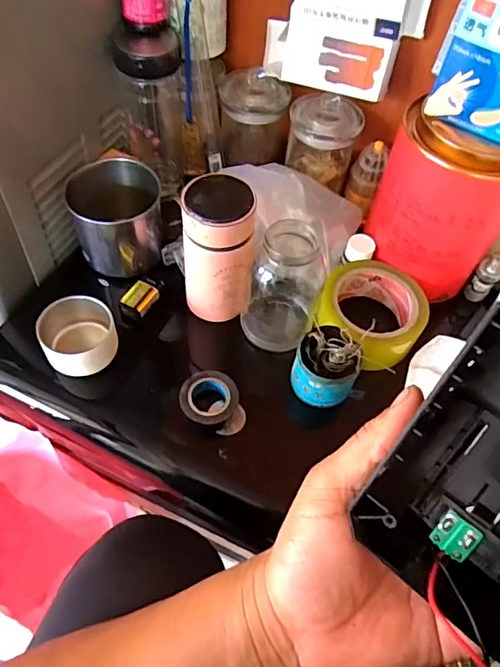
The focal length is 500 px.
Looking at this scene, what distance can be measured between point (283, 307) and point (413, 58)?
0.28 m

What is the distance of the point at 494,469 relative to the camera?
0.744 feet

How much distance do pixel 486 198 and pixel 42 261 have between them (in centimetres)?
44.5

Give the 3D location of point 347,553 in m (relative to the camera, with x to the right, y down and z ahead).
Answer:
(0.044, 0.099, 0.226)

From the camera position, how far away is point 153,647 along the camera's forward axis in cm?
24.0

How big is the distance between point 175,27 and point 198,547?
46.5cm

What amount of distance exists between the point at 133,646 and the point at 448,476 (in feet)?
0.56

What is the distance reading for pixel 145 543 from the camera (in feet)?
1.21

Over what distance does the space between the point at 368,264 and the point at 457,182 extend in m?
0.11

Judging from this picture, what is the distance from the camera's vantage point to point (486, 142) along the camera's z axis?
0.42 m

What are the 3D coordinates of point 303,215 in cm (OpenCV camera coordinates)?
(5.5, -12.1, 51.5)

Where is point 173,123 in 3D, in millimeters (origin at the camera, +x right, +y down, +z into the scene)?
(-85, -235, 562)

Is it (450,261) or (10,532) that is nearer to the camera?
(450,261)

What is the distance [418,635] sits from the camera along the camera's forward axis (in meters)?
0.23

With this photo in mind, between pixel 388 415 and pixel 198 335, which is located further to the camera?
pixel 198 335

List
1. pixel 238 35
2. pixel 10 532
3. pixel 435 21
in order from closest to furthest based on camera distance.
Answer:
pixel 435 21 < pixel 238 35 < pixel 10 532

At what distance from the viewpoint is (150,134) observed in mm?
530

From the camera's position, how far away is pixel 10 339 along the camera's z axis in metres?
0.53

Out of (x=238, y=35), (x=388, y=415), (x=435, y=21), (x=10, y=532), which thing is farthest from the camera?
(x=10, y=532)

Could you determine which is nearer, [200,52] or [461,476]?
[461,476]

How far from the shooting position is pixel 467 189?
0.46 meters

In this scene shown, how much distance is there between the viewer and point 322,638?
229 mm

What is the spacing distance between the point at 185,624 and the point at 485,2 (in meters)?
0.43
